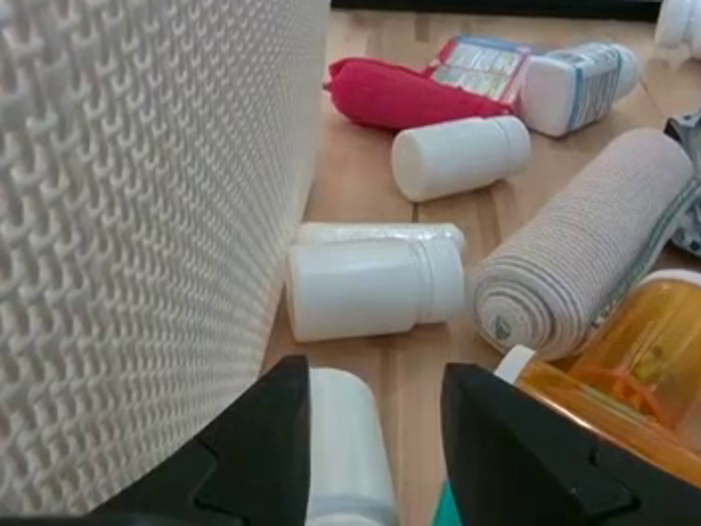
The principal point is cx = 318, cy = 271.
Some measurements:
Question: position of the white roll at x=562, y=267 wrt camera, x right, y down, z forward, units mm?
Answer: (91, -2, 239)

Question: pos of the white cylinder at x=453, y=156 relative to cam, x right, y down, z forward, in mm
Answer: (69, -59, 330)

